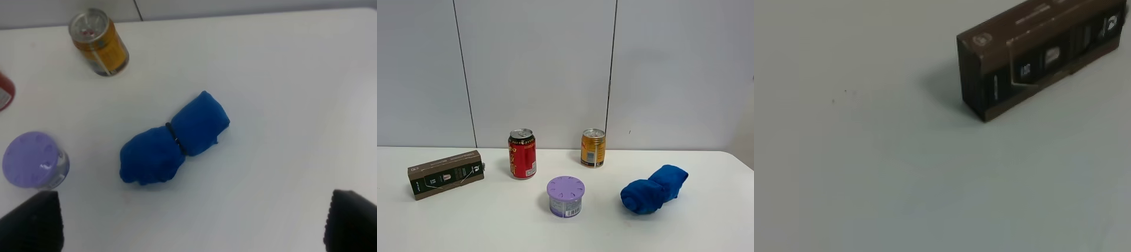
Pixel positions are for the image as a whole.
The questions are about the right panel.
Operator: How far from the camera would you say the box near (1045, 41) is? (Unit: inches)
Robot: ~16.0 inches
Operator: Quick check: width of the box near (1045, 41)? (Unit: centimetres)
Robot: ~7.7 centimetres
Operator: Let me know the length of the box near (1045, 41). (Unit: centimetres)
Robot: ~16.3 centimetres
